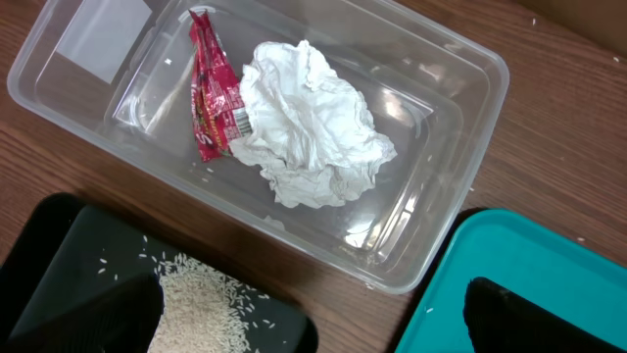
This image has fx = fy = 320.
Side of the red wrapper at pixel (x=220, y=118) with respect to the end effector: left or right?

Left

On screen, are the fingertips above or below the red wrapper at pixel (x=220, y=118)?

Below

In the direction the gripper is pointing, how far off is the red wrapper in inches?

8.7 in

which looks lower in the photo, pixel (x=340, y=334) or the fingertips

Pixel (x=340, y=334)

